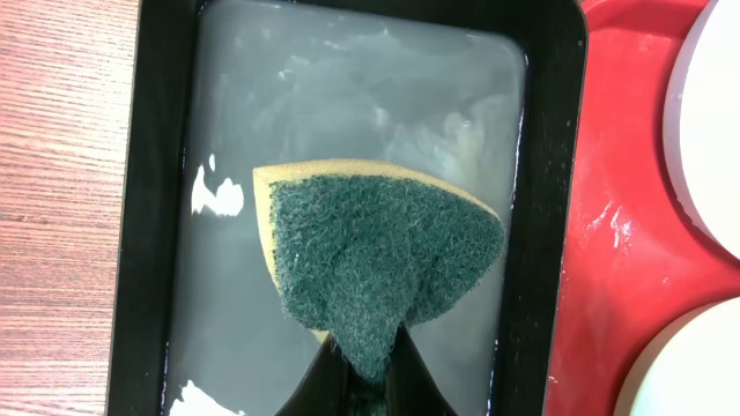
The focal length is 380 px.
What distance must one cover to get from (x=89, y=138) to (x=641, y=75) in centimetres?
29.4

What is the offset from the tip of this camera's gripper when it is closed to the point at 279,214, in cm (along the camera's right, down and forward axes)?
(-1.8, -3.3, -1.8)

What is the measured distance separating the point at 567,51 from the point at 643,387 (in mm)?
187

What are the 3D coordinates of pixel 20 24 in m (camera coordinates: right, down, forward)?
(-0.170, -0.089, 0.181)

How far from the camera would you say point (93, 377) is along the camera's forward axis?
7.43 inches

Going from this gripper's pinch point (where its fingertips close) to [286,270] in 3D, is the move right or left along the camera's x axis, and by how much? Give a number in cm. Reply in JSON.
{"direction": "left", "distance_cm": 1.7}

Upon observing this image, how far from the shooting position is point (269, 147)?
190mm

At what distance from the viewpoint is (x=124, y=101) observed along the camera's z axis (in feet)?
0.610

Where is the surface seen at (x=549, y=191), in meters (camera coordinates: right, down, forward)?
(0.084, -0.008, 0.175)

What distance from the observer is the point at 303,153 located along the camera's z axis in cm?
19.2

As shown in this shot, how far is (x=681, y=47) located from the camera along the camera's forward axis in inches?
7.84

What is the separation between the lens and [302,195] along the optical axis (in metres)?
0.077

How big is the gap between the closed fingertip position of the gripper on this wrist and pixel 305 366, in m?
0.117

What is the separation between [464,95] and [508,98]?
0.080 ft

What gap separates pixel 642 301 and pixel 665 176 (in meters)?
0.073

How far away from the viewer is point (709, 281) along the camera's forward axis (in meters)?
0.216

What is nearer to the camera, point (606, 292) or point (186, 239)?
point (186, 239)

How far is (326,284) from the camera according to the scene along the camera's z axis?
7.9 centimetres

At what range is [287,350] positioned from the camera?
7.66 inches

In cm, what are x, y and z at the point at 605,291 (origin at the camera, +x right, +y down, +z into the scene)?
(13.3, 4.7, 21.1)

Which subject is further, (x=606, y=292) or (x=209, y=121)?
(x=606, y=292)

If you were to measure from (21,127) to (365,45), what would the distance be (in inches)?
6.88

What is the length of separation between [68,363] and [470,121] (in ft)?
0.788

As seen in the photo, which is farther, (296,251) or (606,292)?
(606,292)

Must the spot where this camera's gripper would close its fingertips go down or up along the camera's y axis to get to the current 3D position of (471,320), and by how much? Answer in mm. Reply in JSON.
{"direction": "down", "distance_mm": 27}
